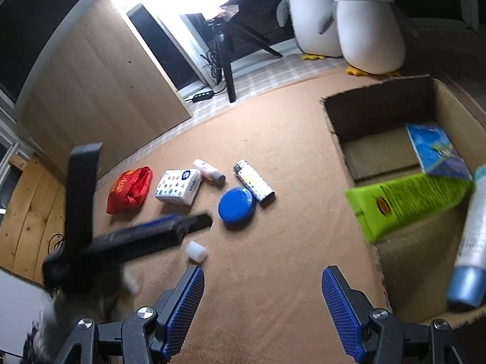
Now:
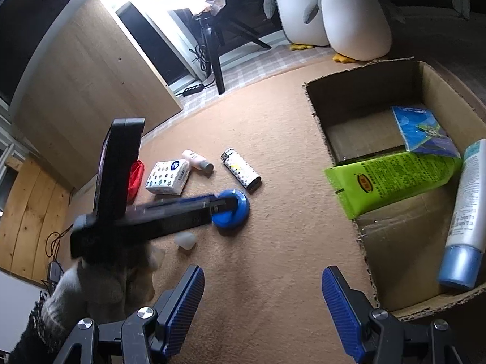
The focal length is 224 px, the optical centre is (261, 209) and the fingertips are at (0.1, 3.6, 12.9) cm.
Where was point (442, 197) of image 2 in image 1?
[452, 217]
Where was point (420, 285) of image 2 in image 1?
[429, 303]
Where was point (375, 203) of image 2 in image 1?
[392, 226]
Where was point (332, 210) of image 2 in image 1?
[346, 229]
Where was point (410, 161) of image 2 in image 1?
[425, 183]
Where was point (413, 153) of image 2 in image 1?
[428, 175]
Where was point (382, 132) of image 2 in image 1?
[396, 150]
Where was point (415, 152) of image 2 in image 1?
[430, 174]
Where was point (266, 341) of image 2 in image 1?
[278, 355]
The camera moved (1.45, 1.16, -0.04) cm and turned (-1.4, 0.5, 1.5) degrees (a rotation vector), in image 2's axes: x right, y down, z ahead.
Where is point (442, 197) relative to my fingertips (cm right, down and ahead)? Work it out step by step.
Match in image 1: (452, 217)
Lens distortion: too large to triangulate
Depth by eye ≈ 17.4 cm
Right of the camera ≈ 18.7 cm
Down from the camera ≈ -1.3 cm
Offset = (right, down, depth) − fingertips = (18.7, -1.3, 17.4) − (0.1, 3.6, 12.9) = (18.6, -4.9, 4.5) cm
If I closed now, would that point be between the fingertips? no
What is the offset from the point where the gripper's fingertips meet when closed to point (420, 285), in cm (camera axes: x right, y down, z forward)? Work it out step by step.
Match in image 1: (429, 303)
Lens distortion: too large to triangulate
Depth by eye ≈ 15.6 cm
Right of the camera ≈ 14.4 cm
Down from the camera ≈ 6.9 cm
Offset = (right, down, depth) − fingertips = (14.4, 6.9, 15.6) − (0.1, 3.6, 12.9) = (14.3, 3.3, 2.7) cm
If I closed now, would that point be between the fingertips? no
